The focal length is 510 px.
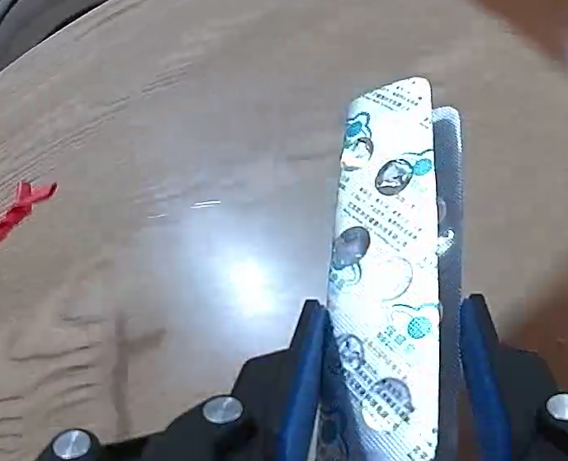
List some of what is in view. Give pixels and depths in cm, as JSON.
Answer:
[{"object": "pill strip", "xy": [389, 278], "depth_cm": 11.9}]

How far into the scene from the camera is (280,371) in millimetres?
95

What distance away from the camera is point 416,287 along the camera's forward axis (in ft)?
0.372

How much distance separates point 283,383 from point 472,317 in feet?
0.144

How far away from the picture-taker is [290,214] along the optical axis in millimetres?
265

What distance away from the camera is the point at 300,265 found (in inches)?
9.68

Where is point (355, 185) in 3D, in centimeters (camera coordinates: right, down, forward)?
(2.0, -1.3, 14.0)

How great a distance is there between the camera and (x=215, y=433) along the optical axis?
76 millimetres

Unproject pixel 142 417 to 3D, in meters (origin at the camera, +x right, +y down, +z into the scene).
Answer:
(-0.071, 0.089, 0.227)

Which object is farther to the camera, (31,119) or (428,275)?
(31,119)

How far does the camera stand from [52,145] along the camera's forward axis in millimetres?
380

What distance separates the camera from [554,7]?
3.106ft

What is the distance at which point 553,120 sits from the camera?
24.6 cm

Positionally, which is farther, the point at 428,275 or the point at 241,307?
the point at 241,307

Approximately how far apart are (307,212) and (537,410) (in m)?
0.196

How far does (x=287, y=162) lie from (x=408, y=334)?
189mm

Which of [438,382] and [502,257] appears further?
[502,257]

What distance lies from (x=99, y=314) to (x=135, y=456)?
20.6cm
